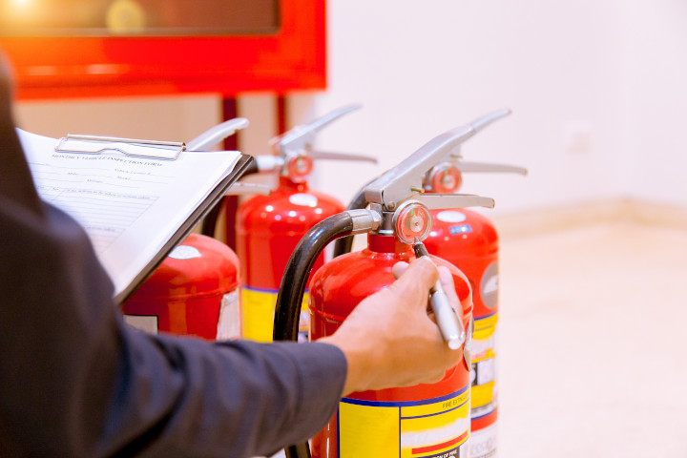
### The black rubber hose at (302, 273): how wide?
The black rubber hose at (302, 273): about 0.02 metres.

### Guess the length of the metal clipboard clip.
It's 0.13 metres long.

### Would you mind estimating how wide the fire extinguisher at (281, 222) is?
The fire extinguisher at (281, 222): about 0.12 metres.

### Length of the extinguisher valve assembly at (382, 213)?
Probably 0.30 metres.

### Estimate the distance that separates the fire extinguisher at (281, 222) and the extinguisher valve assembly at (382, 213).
My estimate is 0.33 metres.

